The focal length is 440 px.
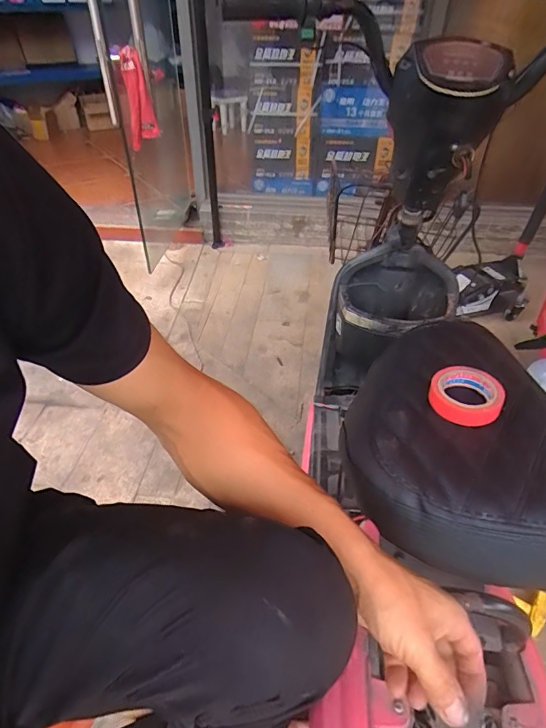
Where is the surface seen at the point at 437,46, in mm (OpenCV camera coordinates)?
(223, -430, 600)

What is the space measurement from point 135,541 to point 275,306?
1.457 metres

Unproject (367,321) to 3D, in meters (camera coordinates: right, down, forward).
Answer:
(0.170, -0.076, 0.797)

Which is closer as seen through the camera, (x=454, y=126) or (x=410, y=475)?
(x=410, y=475)

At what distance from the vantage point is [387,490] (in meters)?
0.330

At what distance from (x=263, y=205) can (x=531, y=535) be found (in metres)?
1.884

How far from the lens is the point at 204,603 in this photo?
25.9 centimetres

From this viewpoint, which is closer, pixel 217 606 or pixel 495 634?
pixel 217 606

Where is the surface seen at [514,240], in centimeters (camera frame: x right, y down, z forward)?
(110.3, -56.4, 202.3)

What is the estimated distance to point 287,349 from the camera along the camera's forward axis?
1.545 metres

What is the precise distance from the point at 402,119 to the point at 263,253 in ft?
4.510

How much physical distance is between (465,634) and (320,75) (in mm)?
1818

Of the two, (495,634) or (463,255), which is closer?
(495,634)

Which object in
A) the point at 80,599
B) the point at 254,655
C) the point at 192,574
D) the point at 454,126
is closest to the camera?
the point at 254,655

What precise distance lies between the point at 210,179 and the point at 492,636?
1.797 meters

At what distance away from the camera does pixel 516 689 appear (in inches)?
15.60

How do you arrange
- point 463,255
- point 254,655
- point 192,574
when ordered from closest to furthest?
point 254,655
point 192,574
point 463,255

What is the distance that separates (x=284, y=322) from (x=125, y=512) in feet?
4.357

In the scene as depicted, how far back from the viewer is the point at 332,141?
1789 mm

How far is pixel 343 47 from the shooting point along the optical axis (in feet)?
4.796

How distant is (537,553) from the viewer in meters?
0.297

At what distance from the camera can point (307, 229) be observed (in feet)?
6.428

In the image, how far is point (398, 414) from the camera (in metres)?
0.378
